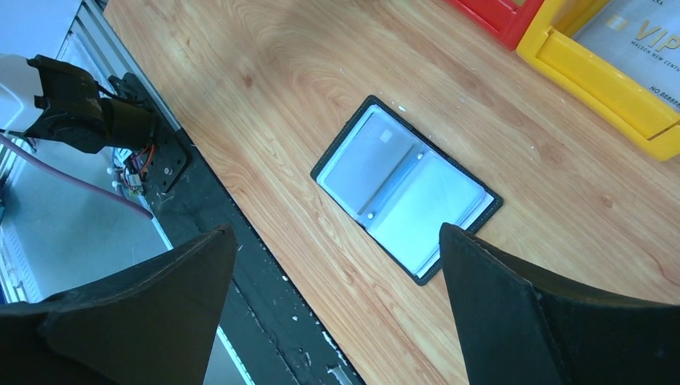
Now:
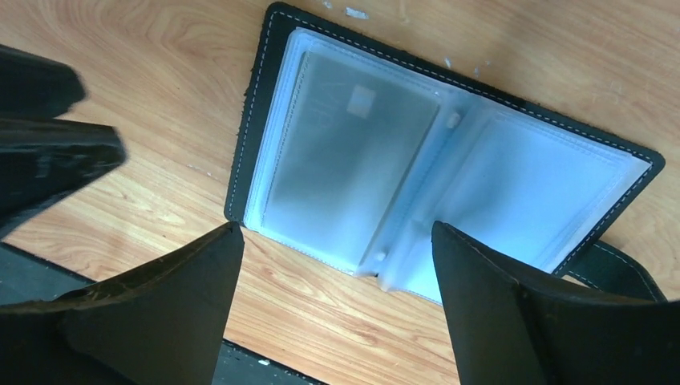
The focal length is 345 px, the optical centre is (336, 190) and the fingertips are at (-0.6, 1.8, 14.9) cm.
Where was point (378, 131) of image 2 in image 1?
[388, 151]
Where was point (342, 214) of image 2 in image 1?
[362, 187]
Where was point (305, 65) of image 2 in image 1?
[371, 117]
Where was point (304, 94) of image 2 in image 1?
[366, 127]
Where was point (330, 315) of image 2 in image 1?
[335, 254]
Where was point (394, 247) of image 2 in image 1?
[378, 213]
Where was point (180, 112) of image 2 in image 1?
[320, 125]
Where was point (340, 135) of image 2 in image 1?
[373, 146]
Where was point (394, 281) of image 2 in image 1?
[374, 232]
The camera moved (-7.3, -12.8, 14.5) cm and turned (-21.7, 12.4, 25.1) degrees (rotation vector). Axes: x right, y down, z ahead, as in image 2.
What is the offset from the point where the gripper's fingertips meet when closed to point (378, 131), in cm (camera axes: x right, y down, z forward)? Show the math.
Same point in image 1: (388, 151)
Lens distortion: small
Without the rotation = (388, 151) rotated by (21.7, -12.4, -25.1) degrees = (261, 5)
Disparity in y = 5 - 131 = -126 px
Pixels from centre = 5 - 190 = -185 px
Depth = (focal length * move down - pixels from centre * move ahead) / disparity = (345 * (-12.8) - (-185) * 14.5) / (-126) = (-4416 - (-2682.5)) / (-126) = -1733.5 / (-126) = 13.8 cm
Right of the camera = (x - centre x) * depth / focal length = (378 - 336) * 13.8 / 345 = 1.7 cm
Down from the camera = (y - centre y) * depth / focal length = (131 - 190) * 13.8 / 345 = -2.4 cm
Offset = (right, down, depth) - fingertips = (1.7, -2.4, 13.8) - (-0.6, 1.8, 14.9) = (2.3, -4.2, -1.1) cm
Between the fingers? no
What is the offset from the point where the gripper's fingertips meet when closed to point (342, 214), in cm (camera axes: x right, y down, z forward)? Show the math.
Same point in image 1: (362, 187)
Lens distortion: small
Without the rotation = (362, 187) rotated by (21.7, -12.4, -25.1) degrees = (253, 58)
Disparity in y = 58 - 214 = -156 px
Pixels from centre = 58 - 190 = -132 px
Depth = (focal length * move down - pixels from centre * move ahead) / disparity = (345 * (-12.8) - (-132) * 14.5) / (-156) = (-4416 - (-1914)) / (-156) = -2502 / (-156) = 16.0 cm
Right of the camera = (x - centre x) * depth / focal length = (342 - 336) * 16.0 / 345 = 0.3 cm
Down from the camera = (y - centre y) * depth / focal length = (214 - 190) * 16.0 / 345 = 1.1 cm
Offset = (right, down, depth) - fingertips = (0.3, 1.1, 16.0) - (-0.6, 1.8, 14.9) = (0.9, -0.7, 1.1) cm
Between the fingers? maybe
